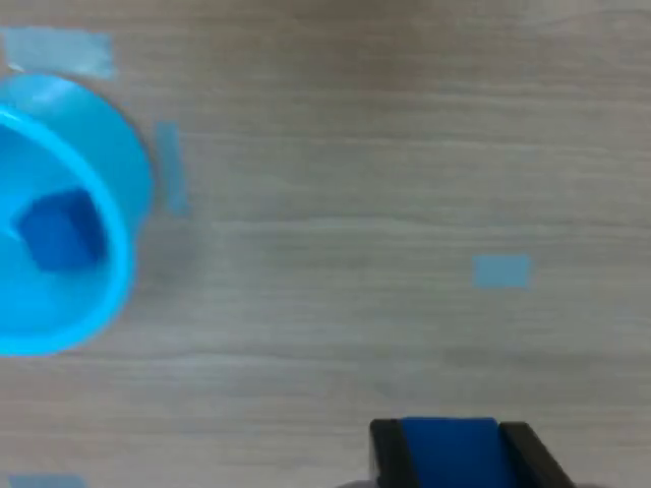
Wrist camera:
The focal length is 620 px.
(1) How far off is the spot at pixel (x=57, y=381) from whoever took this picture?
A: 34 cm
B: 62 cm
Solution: A
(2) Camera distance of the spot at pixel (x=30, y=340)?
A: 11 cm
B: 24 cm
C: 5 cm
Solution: B
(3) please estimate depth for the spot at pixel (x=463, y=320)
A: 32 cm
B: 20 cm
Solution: A
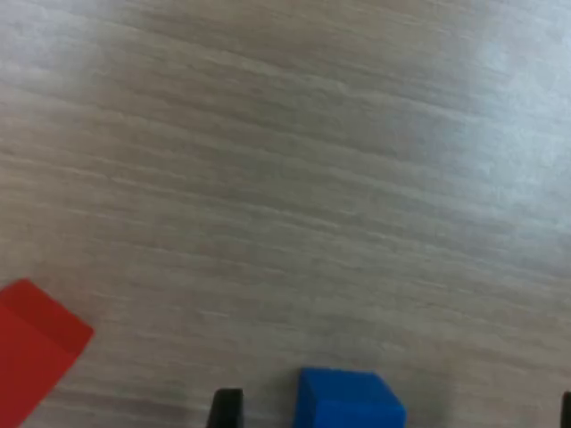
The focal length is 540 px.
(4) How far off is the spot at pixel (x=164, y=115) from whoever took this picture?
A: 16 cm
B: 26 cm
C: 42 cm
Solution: A
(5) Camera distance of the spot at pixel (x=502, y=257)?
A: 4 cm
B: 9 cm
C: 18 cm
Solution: C
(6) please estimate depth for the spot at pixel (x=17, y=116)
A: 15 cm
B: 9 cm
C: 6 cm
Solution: A
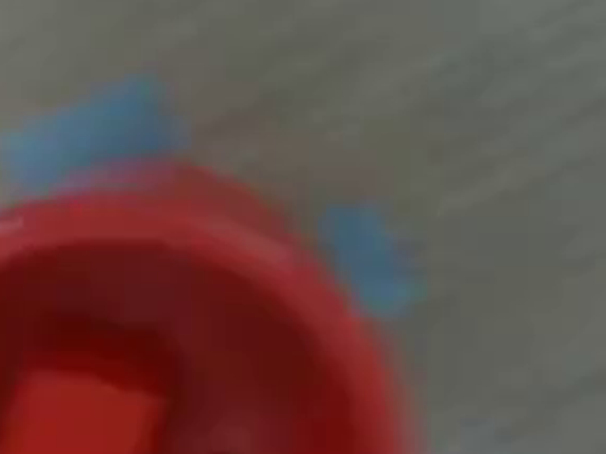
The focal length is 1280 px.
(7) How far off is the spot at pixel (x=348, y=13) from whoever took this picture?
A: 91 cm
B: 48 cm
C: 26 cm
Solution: C
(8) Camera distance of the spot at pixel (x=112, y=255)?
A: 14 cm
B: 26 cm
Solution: B
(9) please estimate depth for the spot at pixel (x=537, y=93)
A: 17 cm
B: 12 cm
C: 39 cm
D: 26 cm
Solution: D
